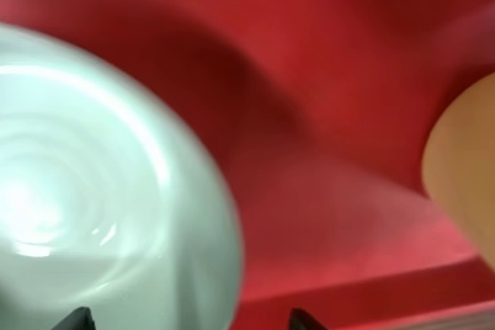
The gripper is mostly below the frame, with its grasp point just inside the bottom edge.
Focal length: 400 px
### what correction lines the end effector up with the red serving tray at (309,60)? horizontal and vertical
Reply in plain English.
Needs 3.6 centimetres right and 5.3 centimetres up to point at the red serving tray.

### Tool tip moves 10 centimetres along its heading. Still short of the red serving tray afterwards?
No

